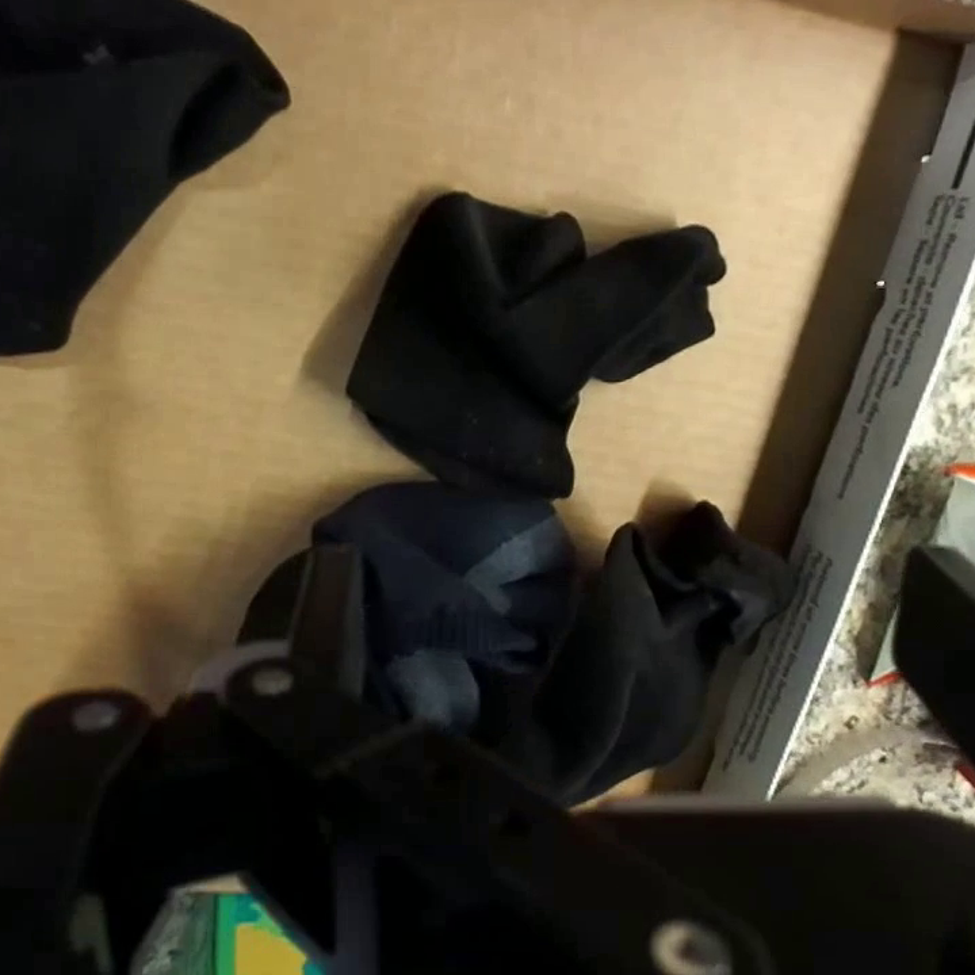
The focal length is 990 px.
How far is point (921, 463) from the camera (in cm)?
38.4
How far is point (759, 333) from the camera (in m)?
0.346
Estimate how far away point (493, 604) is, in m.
0.340
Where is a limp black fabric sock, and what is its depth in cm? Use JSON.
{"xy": [515, 316], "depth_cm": 29.0}
